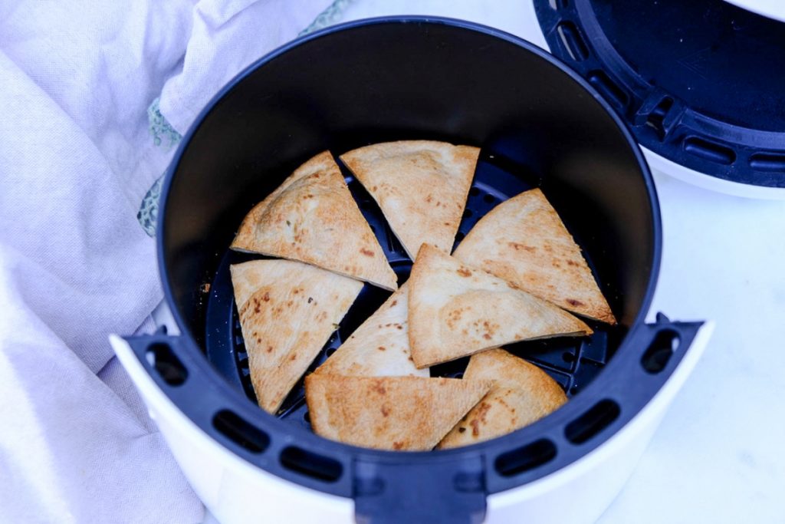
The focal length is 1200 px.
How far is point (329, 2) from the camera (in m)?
0.648
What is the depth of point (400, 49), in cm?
55.1
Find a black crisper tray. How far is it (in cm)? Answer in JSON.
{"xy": [481, 199], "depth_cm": 60.2}
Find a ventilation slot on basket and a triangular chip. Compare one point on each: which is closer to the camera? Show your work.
Ventilation slot on basket: at (525, 458), depth ≈ 43.6 cm
Triangular chip: at (389, 410), depth ≈ 51.2 cm
Depths: 43.6 < 51.2
Answer: ventilation slot on basket
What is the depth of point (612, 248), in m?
0.559
